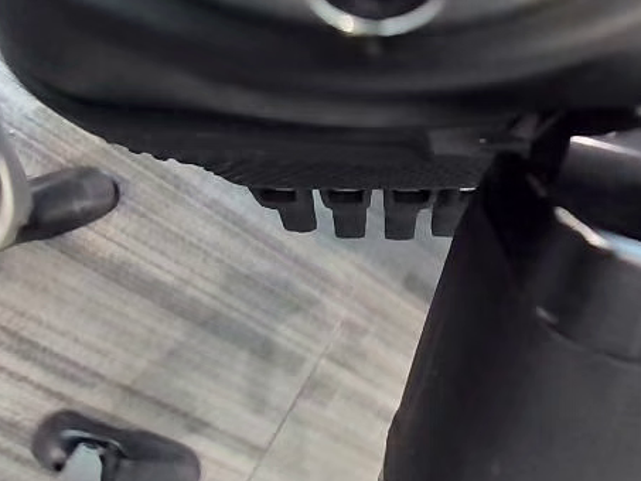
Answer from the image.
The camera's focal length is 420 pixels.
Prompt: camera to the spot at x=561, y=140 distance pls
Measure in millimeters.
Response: 46 millimeters

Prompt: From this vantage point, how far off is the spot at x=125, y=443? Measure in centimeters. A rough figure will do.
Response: 56 centimeters

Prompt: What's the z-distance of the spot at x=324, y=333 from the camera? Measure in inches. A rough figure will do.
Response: 24 inches

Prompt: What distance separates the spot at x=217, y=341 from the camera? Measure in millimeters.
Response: 574 millimeters

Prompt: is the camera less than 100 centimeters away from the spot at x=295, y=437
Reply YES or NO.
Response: YES

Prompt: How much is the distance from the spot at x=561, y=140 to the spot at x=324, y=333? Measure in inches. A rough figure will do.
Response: 23 inches

